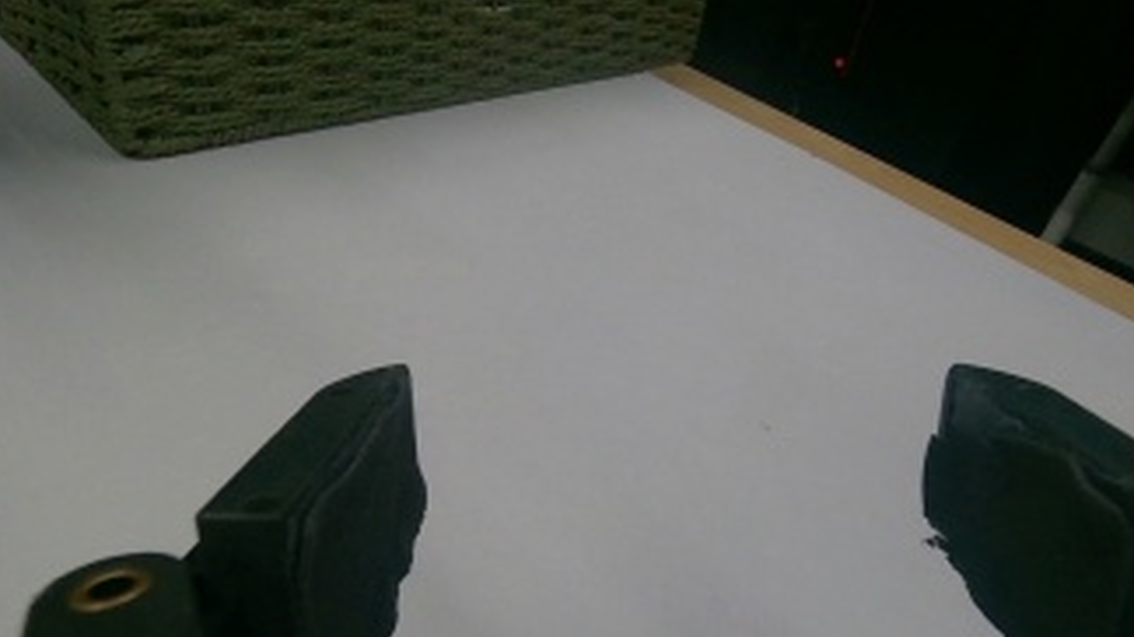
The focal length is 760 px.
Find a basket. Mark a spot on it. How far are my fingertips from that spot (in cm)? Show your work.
Where the fingertips would meet: pixel (667, 422), depth ~ 11.2 cm
Basket: pixel (323, 15), depth ~ 33.0 cm
Forward = object depth - fingertip depth = 33.0 - 11.2 = 21.8 cm
Right of the fingertips ~ -13.2 cm
Down from the fingertips ~ -16.2 cm
Distance = sqrt(forward**2 + right**2 + down**2) = sqrt(21.8**2 + (-13.2)**2 + (-16.2)**2) = 30.2 cm
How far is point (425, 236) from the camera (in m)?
0.31
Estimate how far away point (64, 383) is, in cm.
21.4
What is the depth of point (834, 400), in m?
0.28
